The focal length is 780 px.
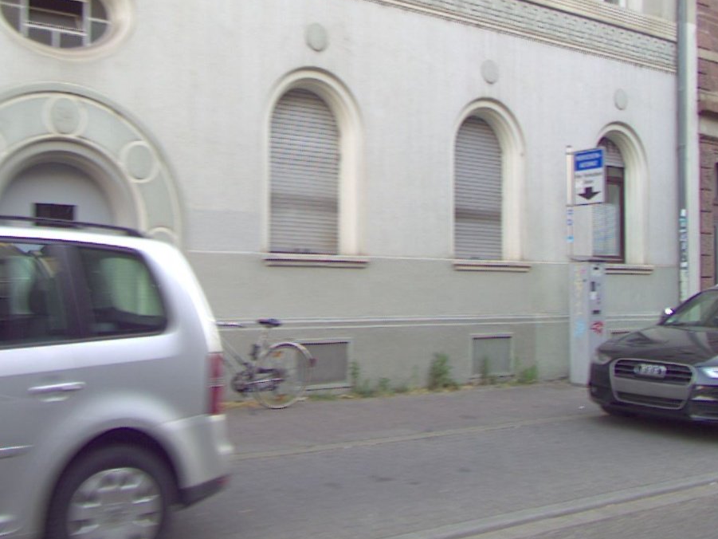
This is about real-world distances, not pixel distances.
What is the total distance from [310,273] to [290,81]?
88.7 inches

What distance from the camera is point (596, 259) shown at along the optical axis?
11.5 metres

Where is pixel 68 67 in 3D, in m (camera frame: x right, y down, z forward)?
(-2.84, -1.91, 7.34)

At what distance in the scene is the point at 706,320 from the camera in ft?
28.3

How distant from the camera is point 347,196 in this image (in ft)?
31.9

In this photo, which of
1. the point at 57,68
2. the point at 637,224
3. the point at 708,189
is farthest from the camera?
the point at 708,189

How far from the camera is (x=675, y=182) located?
13859mm

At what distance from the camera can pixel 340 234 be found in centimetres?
975

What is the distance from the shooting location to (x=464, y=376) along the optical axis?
1065cm

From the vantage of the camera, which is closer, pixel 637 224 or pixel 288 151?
pixel 288 151

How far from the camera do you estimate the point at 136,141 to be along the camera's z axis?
7.80 metres

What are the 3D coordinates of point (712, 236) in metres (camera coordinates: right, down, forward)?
(6.10, -0.57, 15.09)

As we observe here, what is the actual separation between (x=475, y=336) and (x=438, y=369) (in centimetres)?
87

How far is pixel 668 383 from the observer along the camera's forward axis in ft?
24.7

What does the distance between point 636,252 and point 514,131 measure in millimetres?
3342

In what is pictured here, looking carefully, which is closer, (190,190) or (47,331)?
(47,331)

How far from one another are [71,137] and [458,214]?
18.6 feet

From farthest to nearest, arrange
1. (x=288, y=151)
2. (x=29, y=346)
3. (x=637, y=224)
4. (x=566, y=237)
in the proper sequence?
(x=637, y=224), (x=566, y=237), (x=288, y=151), (x=29, y=346)

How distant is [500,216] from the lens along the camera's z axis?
11.7 metres

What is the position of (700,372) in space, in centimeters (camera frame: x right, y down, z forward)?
(300, 88, 768)

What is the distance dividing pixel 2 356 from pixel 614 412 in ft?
22.3

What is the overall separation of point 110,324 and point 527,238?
8.83 metres

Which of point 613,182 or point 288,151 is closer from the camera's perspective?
point 288,151
